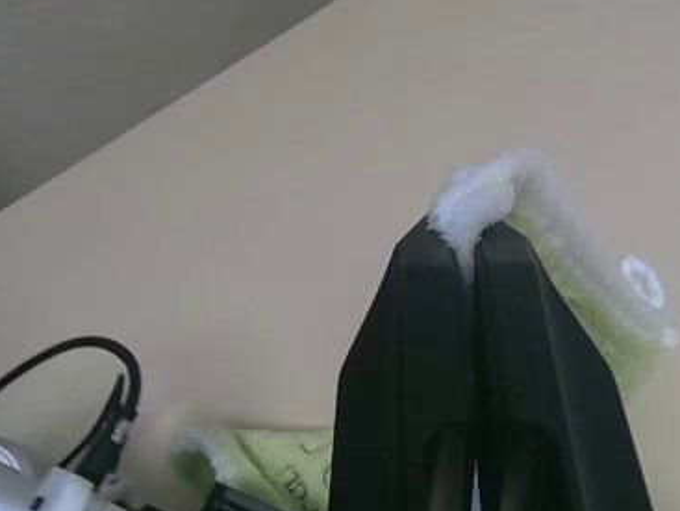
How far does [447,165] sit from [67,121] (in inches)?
23.62

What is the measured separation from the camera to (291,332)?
1.494ft

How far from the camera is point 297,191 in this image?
541mm

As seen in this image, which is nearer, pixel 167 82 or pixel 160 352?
pixel 160 352

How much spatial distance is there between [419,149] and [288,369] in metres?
0.18

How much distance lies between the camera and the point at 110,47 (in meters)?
0.89

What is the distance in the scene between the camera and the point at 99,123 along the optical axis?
93.7 cm

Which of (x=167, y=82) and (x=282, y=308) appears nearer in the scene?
(x=282, y=308)

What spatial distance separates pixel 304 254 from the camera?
1.623ft

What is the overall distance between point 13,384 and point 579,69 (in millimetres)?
450

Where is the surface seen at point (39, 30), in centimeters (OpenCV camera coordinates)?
(-34.4, -25.9, 84.4)

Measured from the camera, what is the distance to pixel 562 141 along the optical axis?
463 millimetres

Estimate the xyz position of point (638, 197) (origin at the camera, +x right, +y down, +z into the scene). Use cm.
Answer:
(17.2, -3.3, 40.8)

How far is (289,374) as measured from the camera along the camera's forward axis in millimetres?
435

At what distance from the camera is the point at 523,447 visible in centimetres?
8.0

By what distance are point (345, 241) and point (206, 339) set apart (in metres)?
0.11
